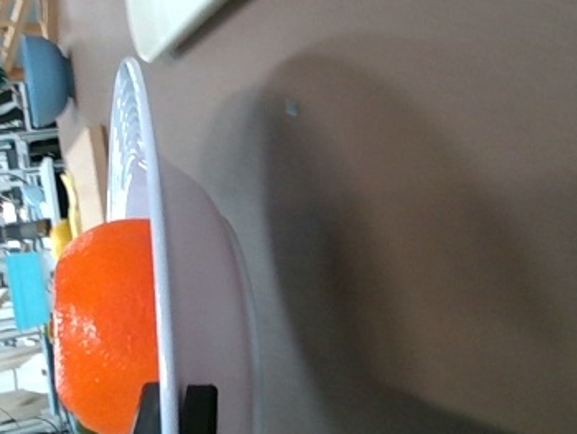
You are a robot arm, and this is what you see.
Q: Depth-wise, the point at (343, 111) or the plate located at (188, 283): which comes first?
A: the plate located at (188, 283)
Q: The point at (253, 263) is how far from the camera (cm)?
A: approximately 28.4 centimeters
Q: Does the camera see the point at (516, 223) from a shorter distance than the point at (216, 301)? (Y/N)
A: Y
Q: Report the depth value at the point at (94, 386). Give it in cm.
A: approximately 18.7 centimeters
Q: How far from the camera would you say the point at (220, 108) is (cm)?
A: approximately 29.7 centimeters
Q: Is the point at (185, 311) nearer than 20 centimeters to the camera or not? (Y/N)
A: Y
